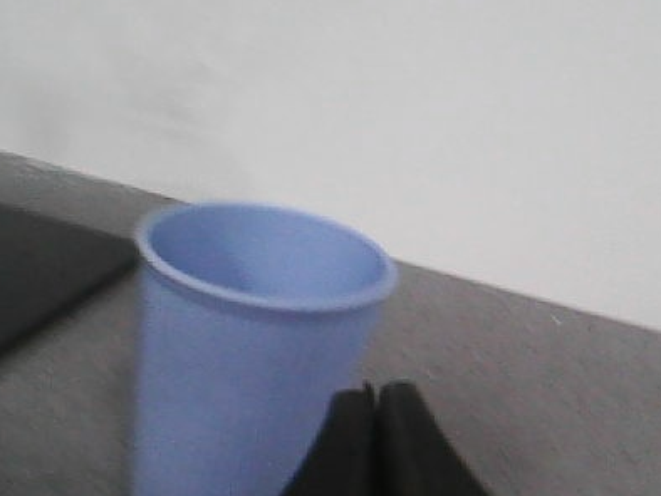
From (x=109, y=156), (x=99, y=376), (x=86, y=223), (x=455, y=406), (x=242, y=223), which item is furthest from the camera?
(x=109, y=156)

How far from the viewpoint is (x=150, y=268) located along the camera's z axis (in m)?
0.24

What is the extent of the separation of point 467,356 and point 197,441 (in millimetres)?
223

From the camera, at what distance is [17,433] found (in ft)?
1.04

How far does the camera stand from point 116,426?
13.09 inches

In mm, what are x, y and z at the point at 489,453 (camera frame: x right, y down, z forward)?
(72, 93, 376)

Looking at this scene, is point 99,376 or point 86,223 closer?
point 99,376

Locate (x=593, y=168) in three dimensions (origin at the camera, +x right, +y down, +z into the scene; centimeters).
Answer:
(16.3, -5.0, 50.6)

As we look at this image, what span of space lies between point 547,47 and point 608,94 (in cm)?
4.6

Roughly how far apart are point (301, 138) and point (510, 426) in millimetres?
238

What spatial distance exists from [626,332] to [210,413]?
35.2 cm

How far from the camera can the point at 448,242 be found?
0.55 meters

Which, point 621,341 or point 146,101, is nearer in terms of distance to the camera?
point 621,341

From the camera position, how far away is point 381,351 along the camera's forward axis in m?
0.44

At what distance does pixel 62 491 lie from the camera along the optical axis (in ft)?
0.96

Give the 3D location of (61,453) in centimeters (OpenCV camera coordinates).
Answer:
(-9.8, 7.5, 31.1)

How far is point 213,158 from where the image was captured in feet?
1.84

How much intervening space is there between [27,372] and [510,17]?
329mm

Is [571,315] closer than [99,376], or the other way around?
[99,376]

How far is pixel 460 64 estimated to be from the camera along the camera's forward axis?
1.648 feet

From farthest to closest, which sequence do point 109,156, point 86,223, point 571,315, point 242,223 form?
1. point 109,156
2. point 571,315
3. point 86,223
4. point 242,223

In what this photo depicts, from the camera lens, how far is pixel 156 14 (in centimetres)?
53.7

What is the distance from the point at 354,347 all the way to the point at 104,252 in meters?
0.23
